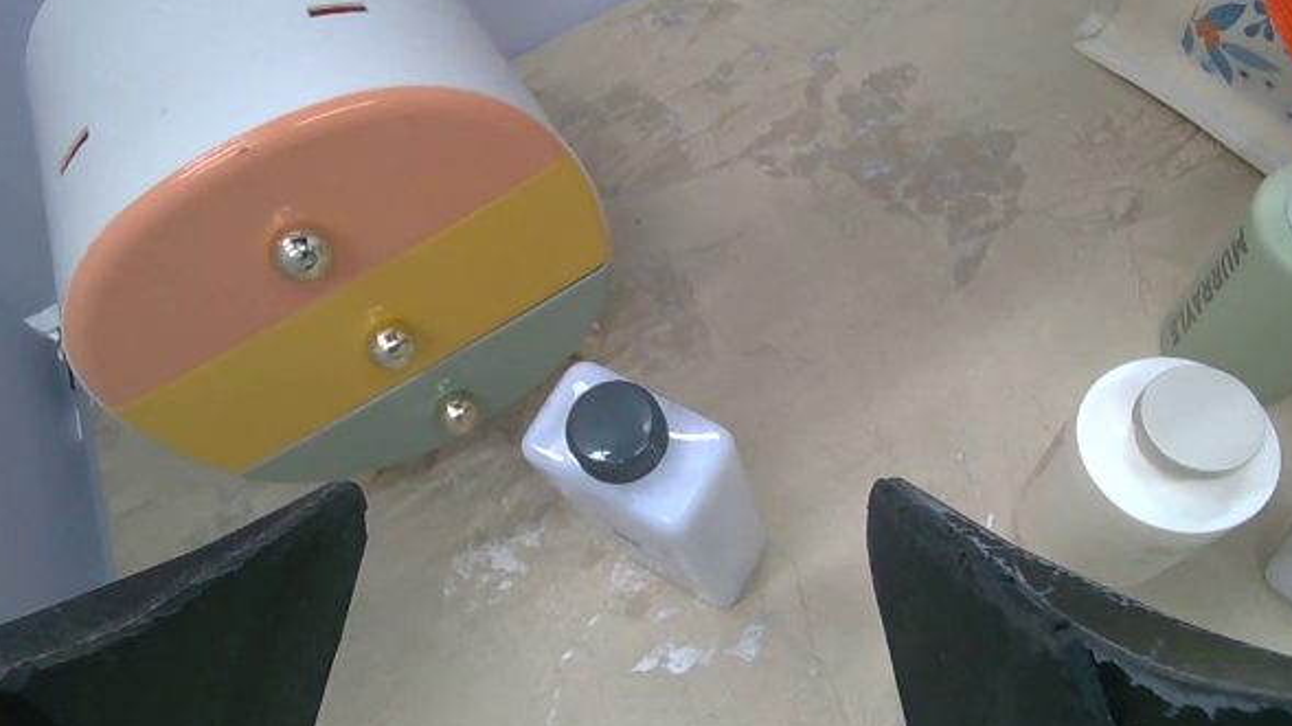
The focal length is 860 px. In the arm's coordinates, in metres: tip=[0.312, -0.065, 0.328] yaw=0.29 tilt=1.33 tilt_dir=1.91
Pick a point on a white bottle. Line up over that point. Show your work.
White bottle: at (661, 494)
Going straight down, the gripper lands at: (764, 705)
Gap right in the picture ~ -0.019 m
Gap up in the picture ~ 0.054 m
Picture right, in the arm's axes = (cos(yaw), sin(yaw)) = (cos(0.29), sin(0.29)) = (0.958, 0.286)
Picture up, in the arm's axes = (-sin(yaw), cos(yaw)) = (-0.286, 0.958)
Move = gap right * picture right + gap up * picture up = -0.019 * (0.958, 0.286) + 0.054 * (-0.286, 0.958) = (-0.034, 0.046) m
Goal = tip + move = (0.312, -0.065) + (-0.034, 0.046) = (0.278, -0.019) m
Distance to move = sqrt((-0.034)**2 + 0.046**2) = 0.057 m
Lined up to begin with (within 0.02 m)? 0.057 >= 0.02, so no
